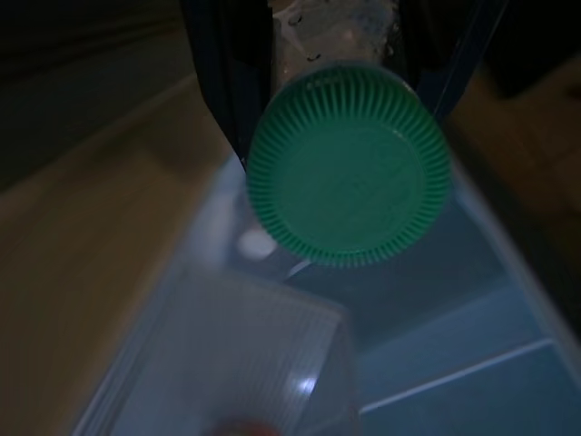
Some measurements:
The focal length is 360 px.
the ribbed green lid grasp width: 35 millimeters.
